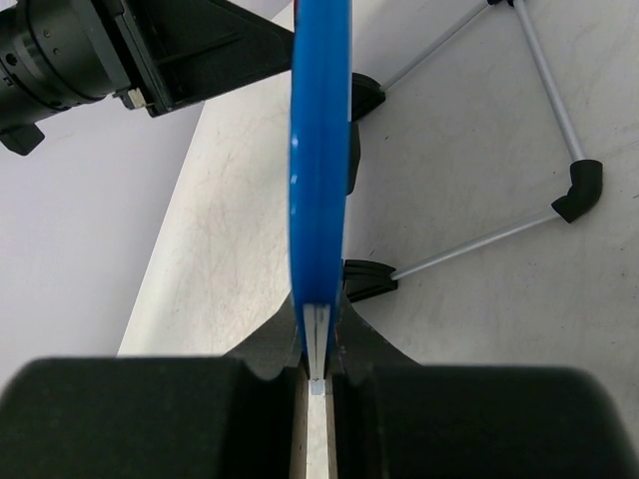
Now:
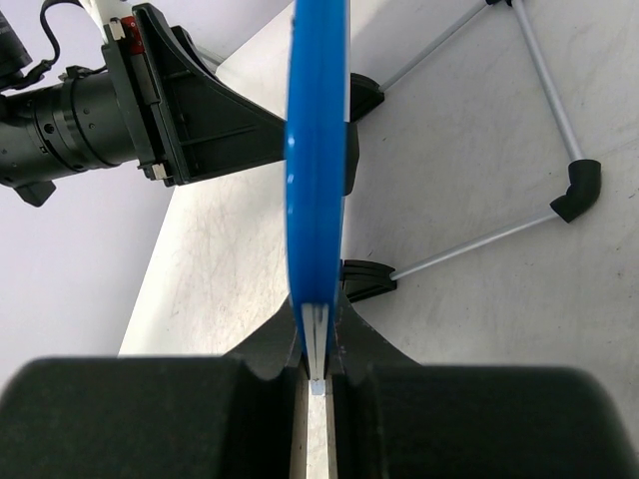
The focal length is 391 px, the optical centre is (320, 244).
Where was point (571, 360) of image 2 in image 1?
[574, 361]
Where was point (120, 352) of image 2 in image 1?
[119, 352]
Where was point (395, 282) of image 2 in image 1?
[396, 282]
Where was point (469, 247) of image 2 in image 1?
[472, 247]
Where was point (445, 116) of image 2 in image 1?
[448, 115]
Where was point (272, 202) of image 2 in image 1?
[273, 200]
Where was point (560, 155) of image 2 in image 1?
[564, 154]
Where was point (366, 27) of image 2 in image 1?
[368, 27]
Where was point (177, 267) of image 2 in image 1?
[177, 266]
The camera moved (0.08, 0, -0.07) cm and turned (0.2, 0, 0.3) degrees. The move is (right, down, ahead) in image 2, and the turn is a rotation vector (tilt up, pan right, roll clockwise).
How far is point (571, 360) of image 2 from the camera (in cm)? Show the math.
In image 1: (574, 361)
Lens distortion: small
Without the rotation = (574, 361) rotated by (-0.2, 0, -0.3) degrees = (575, 361)
Shift in x = 575 - 571 = 4 px, too small to triangulate
Depth by eye ≈ 14.2 cm
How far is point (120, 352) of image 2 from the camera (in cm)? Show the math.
In image 1: (119, 352)
Lens distortion: small
Without the rotation = (119, 352) rotated by (-0.2, 0, -0.3) degrees = (119, 355)
Shift in y = 355 - 352 = 3 px, too small to triangulate
Depth by eye ≈ 74.4 cm
